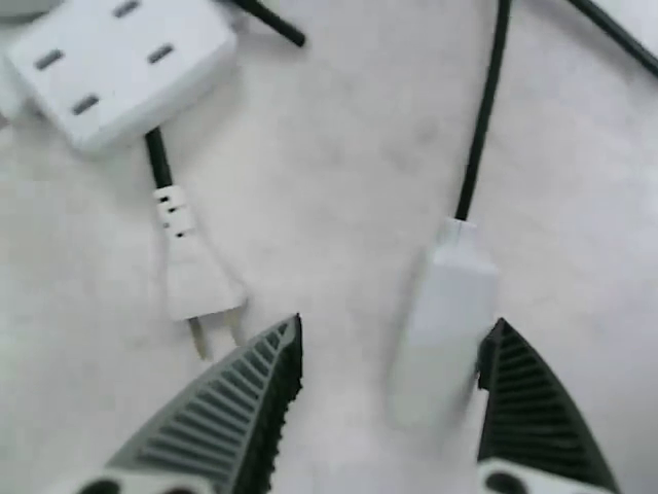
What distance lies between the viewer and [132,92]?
0.113m

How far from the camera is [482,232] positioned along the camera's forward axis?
0.455ft

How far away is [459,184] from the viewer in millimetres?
136

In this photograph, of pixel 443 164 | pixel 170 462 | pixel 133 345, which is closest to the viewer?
pixel 170 462

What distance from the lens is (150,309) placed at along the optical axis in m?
0.152

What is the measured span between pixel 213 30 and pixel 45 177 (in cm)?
7.4

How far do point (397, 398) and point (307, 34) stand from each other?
0.115m

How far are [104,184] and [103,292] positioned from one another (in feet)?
0.116

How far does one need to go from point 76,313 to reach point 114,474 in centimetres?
9.4

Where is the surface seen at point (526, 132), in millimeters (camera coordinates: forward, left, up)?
(131, -55, 32)

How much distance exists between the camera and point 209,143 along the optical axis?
138 mm

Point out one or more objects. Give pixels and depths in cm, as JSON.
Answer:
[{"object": "loose two-prong plug", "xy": [195, 283], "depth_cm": 14.6}, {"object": "white outlet block", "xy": [118, 56], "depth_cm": 11.1}]

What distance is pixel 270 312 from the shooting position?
149 millimetres

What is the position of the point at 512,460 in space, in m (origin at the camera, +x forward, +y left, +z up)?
(0.083, -0.033, -0.038)

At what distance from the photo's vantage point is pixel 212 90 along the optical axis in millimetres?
134

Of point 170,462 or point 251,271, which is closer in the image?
point 170,462

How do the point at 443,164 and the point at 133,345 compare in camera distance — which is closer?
the point at 443,164

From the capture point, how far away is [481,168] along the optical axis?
13.4 cm
